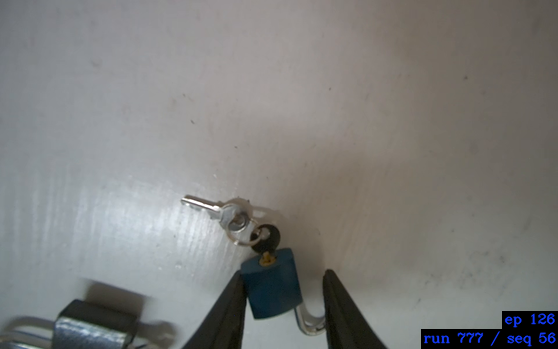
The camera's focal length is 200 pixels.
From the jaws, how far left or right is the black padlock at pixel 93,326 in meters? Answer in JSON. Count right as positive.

{"right_m": -0.081}

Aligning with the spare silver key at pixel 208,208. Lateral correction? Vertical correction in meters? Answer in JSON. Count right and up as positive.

{"right_m": -0.034, "up_m": 0.033}

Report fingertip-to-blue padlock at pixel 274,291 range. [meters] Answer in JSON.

{"answer_m": 0.010}

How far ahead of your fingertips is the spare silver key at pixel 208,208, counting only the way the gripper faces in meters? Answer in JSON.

{"answer_m": 0.010}

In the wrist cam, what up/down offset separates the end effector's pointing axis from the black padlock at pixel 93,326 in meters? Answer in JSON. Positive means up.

{"up_m": -0.006}

